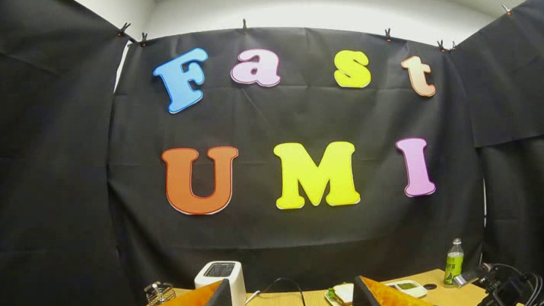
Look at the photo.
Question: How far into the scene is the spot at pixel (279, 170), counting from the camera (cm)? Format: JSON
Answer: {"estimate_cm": 93.7}

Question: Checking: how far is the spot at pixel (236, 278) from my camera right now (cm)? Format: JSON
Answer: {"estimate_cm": 57.9}

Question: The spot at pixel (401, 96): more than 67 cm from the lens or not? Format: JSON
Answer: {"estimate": true}

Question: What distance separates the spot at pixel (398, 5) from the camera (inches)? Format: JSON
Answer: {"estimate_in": 53.2}

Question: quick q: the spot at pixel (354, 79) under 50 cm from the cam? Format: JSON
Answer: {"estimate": false}

